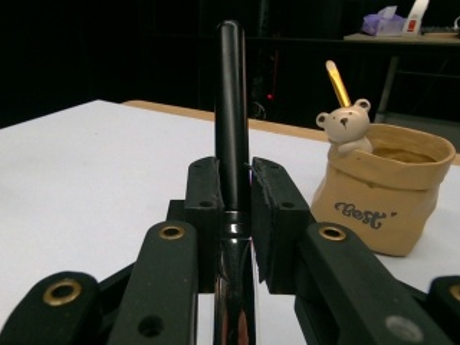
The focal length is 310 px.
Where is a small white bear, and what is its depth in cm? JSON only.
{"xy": [345, 124], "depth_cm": 20.5}
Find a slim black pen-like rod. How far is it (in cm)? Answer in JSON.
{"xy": [230, 104], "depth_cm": 9.4}
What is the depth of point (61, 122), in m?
0.530
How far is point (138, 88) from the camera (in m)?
1.580
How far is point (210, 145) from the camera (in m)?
0.430
